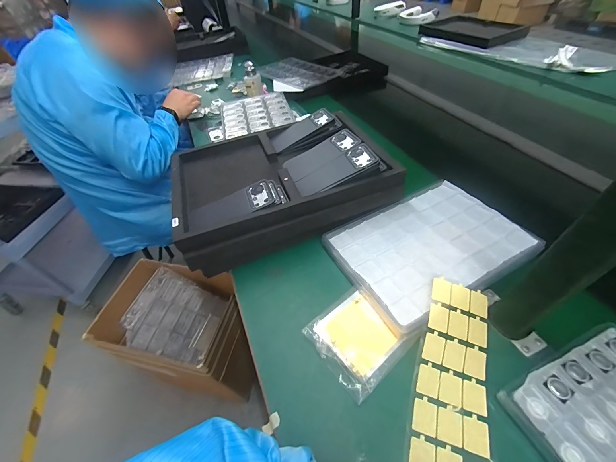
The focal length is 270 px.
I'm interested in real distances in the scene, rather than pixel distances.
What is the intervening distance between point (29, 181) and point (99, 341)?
46.14 inches

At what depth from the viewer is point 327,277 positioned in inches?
18.90

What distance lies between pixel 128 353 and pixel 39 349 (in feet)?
3.861

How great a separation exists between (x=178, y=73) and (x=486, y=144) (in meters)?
1.401

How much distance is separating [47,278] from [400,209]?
1790 millimetres

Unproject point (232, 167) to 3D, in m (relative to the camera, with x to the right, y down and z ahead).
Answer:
(-0.168, -0.142, 0.598)

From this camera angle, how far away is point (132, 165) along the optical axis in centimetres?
73.5

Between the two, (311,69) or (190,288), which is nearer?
(190,288)

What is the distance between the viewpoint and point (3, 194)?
4.069 ft

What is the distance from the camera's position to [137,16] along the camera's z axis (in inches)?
31.75

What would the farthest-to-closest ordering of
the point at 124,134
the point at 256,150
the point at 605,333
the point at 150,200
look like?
the point at 150,200, the point at 124,134, the point at 256,150, the point at 605,333

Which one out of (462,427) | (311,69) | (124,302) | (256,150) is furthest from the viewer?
(311,69)

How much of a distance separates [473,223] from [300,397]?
0.427m

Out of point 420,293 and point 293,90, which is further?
point 293,90

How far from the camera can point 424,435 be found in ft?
1.062

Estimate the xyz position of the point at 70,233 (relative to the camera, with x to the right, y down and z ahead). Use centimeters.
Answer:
(-124.7, 1.4, 141.4)

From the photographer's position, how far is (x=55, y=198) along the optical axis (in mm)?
1176

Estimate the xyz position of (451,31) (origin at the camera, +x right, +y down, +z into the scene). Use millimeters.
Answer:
(745, -1031, 1394)

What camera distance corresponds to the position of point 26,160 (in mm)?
1319

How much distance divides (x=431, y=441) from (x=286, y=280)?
29.7 centimetres

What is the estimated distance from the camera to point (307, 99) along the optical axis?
103.2cm

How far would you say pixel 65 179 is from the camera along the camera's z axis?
0.799 meters
